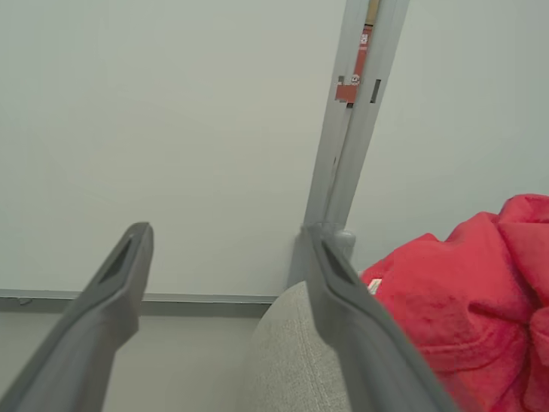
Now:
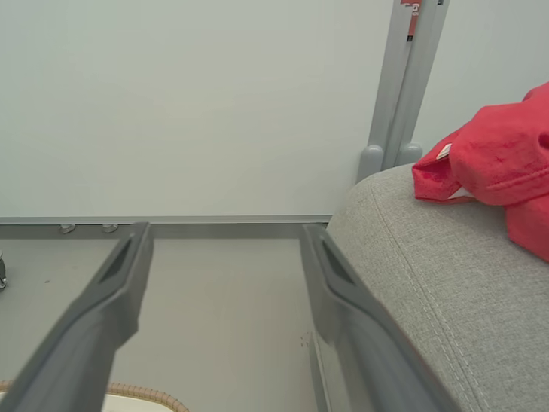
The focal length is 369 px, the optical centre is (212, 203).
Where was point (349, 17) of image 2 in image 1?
[284, 107]
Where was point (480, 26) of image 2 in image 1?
[409, 125]
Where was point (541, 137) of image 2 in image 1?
[471, 305]
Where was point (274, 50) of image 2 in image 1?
[208, 131]
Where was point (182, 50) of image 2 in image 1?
[111, 123]
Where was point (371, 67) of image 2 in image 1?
[306, 156]
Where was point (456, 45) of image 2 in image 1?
[387, 141]
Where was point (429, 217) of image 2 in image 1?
hidden
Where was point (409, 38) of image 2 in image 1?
[343, 130]
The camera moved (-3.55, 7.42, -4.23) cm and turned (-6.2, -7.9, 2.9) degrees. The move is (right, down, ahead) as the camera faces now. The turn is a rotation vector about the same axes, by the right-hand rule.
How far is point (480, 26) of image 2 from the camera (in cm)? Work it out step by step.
Match in image 1: (409, 125)
Lens distortion: too large to triangulate
Estimated depth ≈ 55.6 cm
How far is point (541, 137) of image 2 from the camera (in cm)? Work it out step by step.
Match in image 1: (471, 305)
Lens distortion: too large to triangulate
Estimated depth ≈ 24.6 cm
